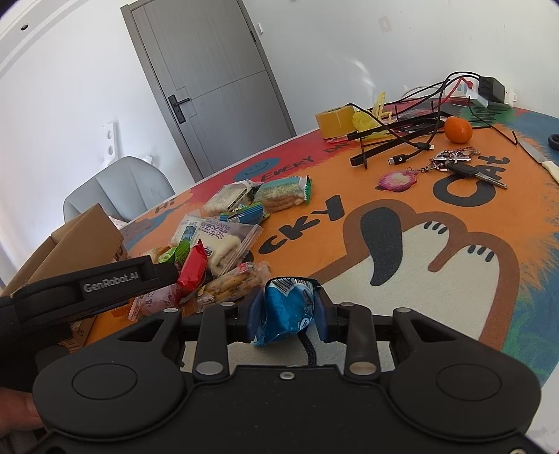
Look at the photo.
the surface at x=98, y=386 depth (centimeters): 4.0
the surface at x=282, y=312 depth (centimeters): 12.0
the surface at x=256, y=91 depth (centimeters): 175.9
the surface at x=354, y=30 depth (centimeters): 72.5
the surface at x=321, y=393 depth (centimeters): 4.9
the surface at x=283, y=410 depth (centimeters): 4.4
